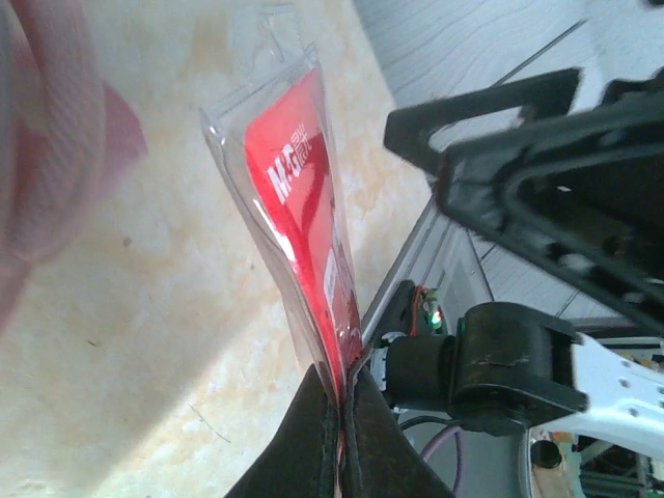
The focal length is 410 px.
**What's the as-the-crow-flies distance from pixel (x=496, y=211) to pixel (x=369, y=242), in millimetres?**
~310 millimetres

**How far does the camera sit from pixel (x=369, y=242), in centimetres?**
~39.7 centimetres

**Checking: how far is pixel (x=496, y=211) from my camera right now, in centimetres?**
~8.6 centimetres

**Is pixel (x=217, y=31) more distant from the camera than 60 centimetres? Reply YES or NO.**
NO

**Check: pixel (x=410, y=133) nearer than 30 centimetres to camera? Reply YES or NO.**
YES

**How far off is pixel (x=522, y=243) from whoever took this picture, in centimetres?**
~9.1 centimetres

